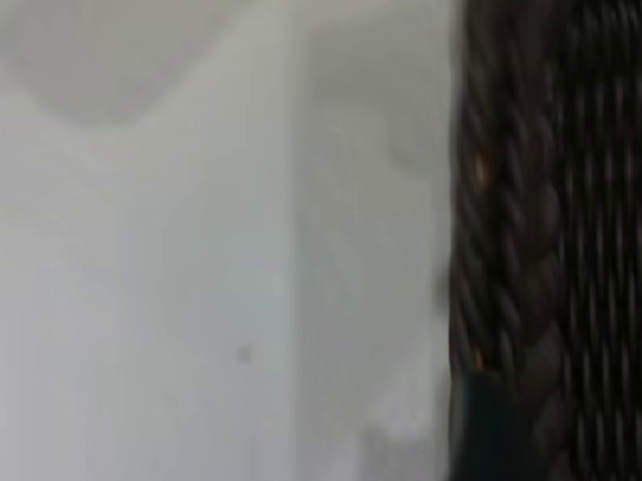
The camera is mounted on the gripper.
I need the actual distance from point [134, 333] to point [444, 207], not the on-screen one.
I'd say 14.3 centimeters.
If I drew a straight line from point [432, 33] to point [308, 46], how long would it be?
Looks like 5.2 centimeters.
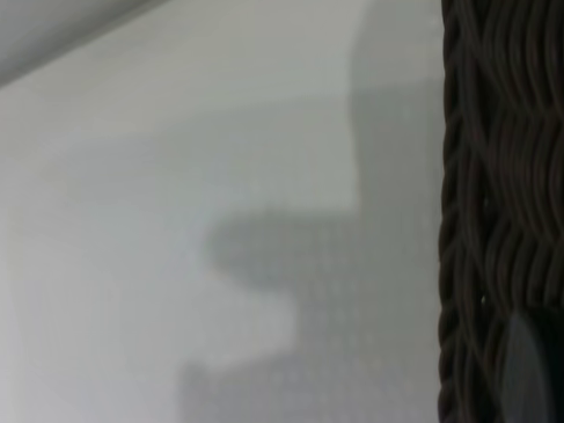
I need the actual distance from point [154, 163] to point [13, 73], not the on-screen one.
I'd say 8.3 centimeters.
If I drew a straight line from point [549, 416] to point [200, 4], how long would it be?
Looks like 29.0 centimeters.
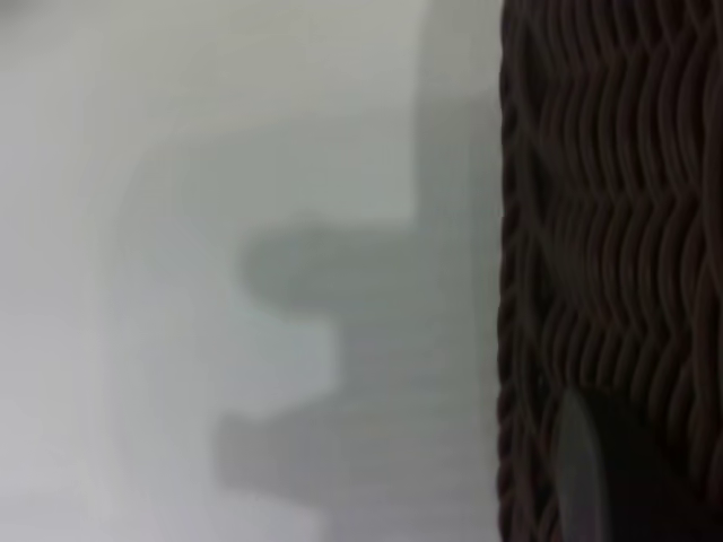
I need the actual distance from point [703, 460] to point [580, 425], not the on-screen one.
I'd say 1.9 centimeters.
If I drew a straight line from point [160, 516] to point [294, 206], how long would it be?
Looks like 13.2 centimeters.
